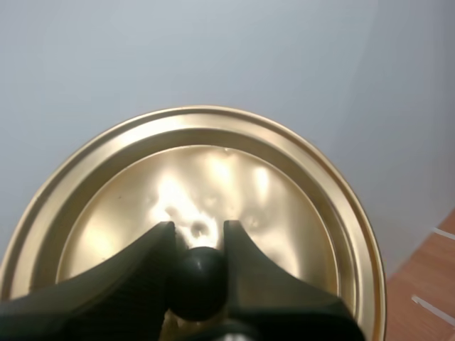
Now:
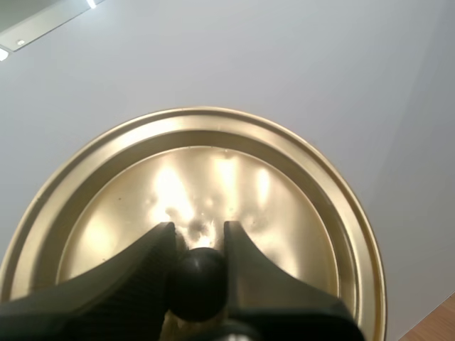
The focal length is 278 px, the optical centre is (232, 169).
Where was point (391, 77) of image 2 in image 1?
[348, 43]
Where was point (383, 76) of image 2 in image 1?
[340, 42]
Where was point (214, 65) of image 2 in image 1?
[148, 19]
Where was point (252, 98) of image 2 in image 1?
[195, 60]
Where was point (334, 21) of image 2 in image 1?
out of view
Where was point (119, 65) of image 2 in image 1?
[20, 10]
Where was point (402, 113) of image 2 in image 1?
[360, 83]
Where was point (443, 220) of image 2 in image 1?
[401, 195]
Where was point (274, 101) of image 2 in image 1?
[222, 65]
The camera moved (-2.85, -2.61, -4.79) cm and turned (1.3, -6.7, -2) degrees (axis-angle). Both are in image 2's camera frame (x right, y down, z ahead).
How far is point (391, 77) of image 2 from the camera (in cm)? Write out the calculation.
Match in image 1: (348, 43)
Lens distortion: small
With the camera's turn undone = (348, 43) rotated by (-1.3, 6.7, 2) degrees = (391, 48)
Shift in y = 48 - 77 = -29 px
Pixels from centre = 48 - 169 = -121 px
Depth = (focal length * move down - pixels from centre * move ahead) / shift = (278 * (-2.61) - (-121) * (-4.79)) / (-29) = (-725.58 - 579.59) / (-29) = -1305.17 / (-29) = 45.0 cm
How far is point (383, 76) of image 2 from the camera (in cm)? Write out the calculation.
Match in image 1: (340, 42)
Lens distortion: small
With the camera's turn undone = (340, 42) rotated by (-1.3, 6.7, 2) degrees = (383, 47)
Shift in y = 47 - 76 = -29 px
Pixels from centre = 47 - 169 = -122 px
Depth = (focal length * move down - pixels from centre * move ahead) / shift = (278 * (-2.61) - (-122) * (-4.79)) / (-29) = (-725.58 - 584.38) / (-29) = -1309.96 / (-29) = 45.2 cm
